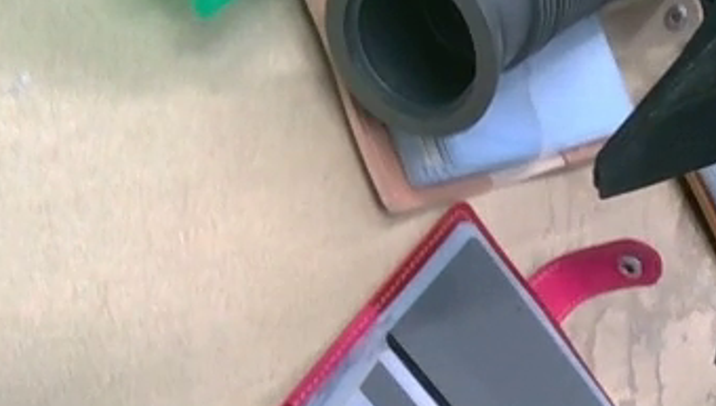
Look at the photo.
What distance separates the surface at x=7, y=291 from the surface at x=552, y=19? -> 17.2 cm
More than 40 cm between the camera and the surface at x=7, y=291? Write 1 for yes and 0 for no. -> 0
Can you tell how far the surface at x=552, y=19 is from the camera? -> 28.8 cm
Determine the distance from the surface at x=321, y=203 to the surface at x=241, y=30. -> 5.5 cm
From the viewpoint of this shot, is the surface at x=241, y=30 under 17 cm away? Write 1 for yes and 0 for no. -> 0
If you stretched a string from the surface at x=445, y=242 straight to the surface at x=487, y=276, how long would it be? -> 1.9 cm
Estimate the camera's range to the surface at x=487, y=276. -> 30.2 cm
